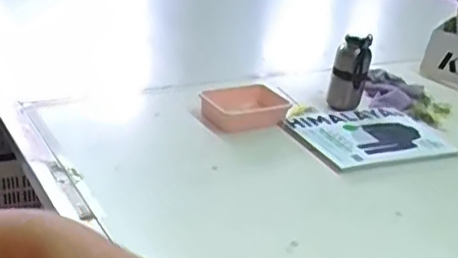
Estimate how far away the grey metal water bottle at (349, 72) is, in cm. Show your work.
Endpoints: (358, 36), (341, 111)
True size: about 17.5 cm
Size in the image = sqrt((358 - 341)^2 + (111 - 36)^2) = 77 px
Focal length: about 570 px
Distance from the camera = focal length * true size / size in the image = 570 * 17.5 / 77 = 129.5 cm
